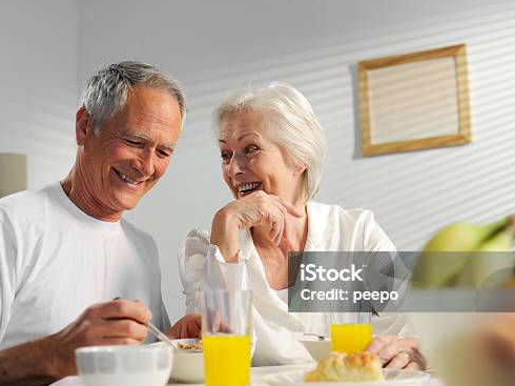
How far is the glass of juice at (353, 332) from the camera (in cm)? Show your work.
Opposite edges: (329, 332), (372, 332)
Actual size ≈ 7.8 cm
Size in pixels = 372 − 329 = 43 px
Focal length ≈ 720 px
Distance from the camera = focal length × actual size / size in pixels = 720 × 7.8 / 43 = 130.6 cm
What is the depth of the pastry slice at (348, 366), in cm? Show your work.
Opposite edges: (304, 375), (382, 374)
Actual size ≈ 10.7 cm
Size in pixels = √((382 − 304)² + (375 − 374)²) = 78 px
Distance from the camera = focal length × actual size / size in pixels = 720 × 10.7 / 78 = 98.8 cm
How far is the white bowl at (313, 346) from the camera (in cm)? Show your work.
Opposite edges: (300, 341), (330, 341)
Actual size ≈ 5.6 cm
Size in pixels = 330 − 300 = 30 px
Distance from the camera = focal length × actual size / size in pixels = 720 × 5.6 / 30 = 134.4 cm
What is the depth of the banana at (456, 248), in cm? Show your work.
Opposite edges: (416, 259), (512, 249)
Actual size ≈ 8.0 cm
Size in pixels = √((512 − 416)² + (259 − 249)²) = 97 px
Distance from the camera = focal length × actual size / size in pixels = 720 × 8.0 / 97 = 59.4 cm
